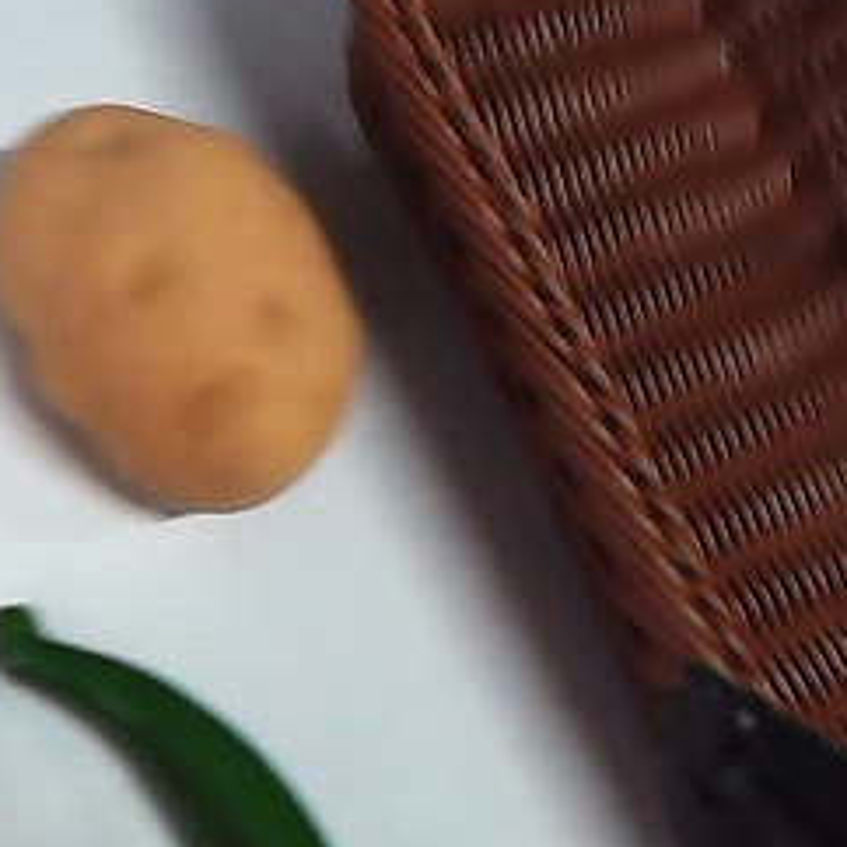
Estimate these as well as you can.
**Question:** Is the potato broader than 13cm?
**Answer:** No.

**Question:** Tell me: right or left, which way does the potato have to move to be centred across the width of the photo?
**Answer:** Right.

